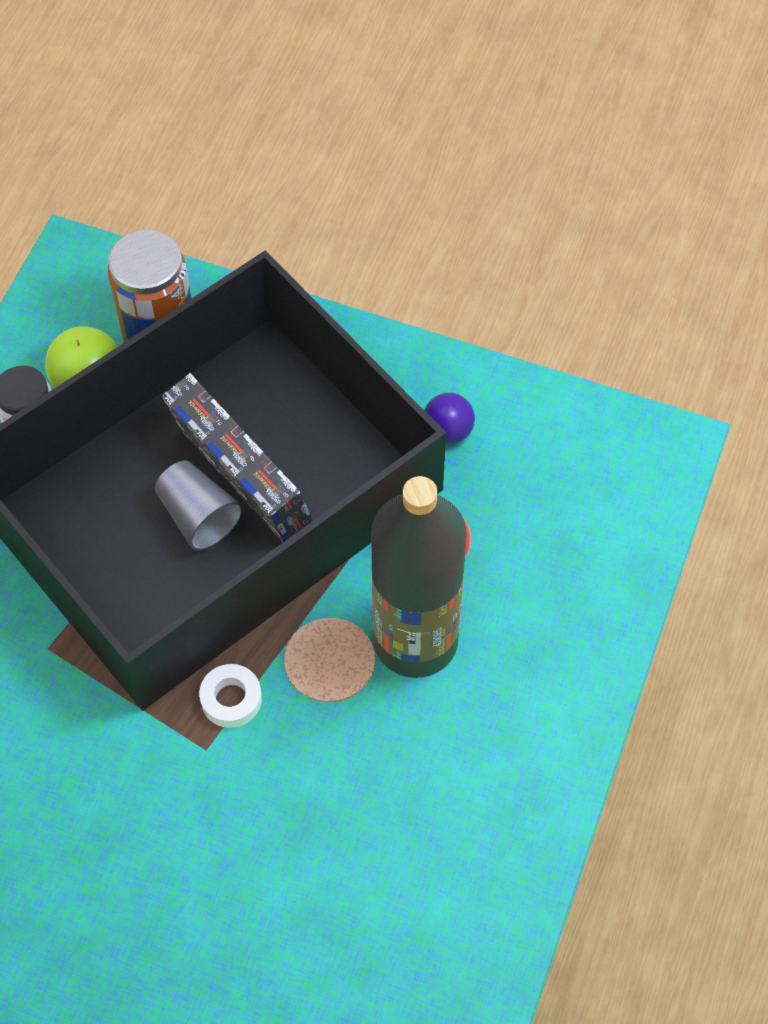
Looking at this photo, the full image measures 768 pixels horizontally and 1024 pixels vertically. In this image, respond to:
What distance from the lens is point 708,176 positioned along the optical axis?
322.5 cm

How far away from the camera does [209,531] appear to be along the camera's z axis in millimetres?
1893

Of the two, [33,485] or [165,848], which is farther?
[33,485]

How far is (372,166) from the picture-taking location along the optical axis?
323.8 centimetres

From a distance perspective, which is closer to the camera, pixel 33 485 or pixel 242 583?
pixel 242 583

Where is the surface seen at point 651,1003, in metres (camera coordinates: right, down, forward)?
(0.377, 0.693, 2.519)

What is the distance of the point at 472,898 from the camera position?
1.71m

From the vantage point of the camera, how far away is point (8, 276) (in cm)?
312.4

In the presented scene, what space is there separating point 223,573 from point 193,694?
138mm

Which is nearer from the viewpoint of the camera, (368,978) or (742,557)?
(368,978)

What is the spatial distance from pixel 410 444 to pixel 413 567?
31.5 cm

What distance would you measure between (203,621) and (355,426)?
1.072 feet

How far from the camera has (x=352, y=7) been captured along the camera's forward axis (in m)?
3.42

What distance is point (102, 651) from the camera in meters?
1.78

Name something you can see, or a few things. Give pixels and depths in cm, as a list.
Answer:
- coaster [329, 660]: 182.6 cm
- jar [146, 279]: 187.5 cm

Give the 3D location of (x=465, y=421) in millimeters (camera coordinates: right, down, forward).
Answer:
(87, -97, 1913)

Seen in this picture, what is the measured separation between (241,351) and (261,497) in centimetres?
25.6

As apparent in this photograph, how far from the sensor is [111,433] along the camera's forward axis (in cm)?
195.8
